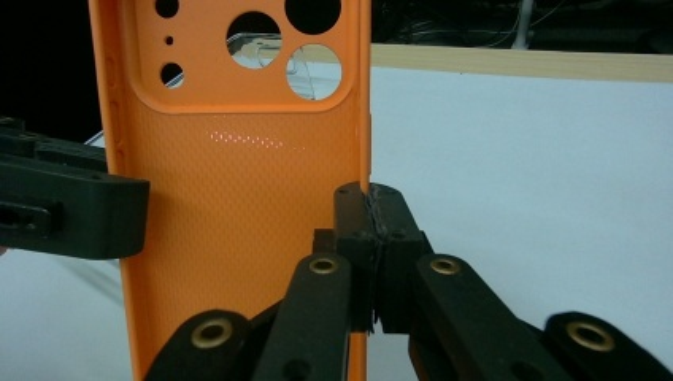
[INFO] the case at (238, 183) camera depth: 96 millimeters
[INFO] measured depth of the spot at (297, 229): 99 millimeters
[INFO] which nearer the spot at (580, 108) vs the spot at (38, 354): the spot at (38, 354)
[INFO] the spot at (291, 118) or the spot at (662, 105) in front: the spot at (291, 118)
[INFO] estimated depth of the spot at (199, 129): 94 millimeters
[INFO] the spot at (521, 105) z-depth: 322 millimeters
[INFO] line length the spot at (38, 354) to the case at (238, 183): 268 millimeters
